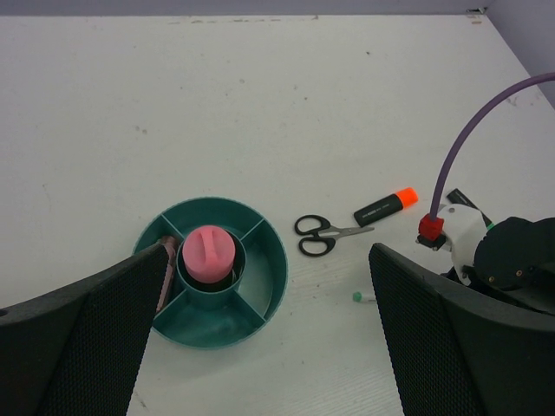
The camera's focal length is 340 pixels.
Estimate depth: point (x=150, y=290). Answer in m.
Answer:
It's roughly 0.127 m from the lens.
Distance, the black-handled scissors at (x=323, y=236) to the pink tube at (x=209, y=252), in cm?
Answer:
Estimated: 22.8 cm.
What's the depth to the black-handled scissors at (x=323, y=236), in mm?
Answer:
Maybe 462 mm.
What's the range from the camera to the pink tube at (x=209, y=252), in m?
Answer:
Close to 0.262 m.
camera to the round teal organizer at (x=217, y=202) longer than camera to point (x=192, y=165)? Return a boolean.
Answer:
False
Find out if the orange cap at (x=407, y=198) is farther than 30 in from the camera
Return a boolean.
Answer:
False
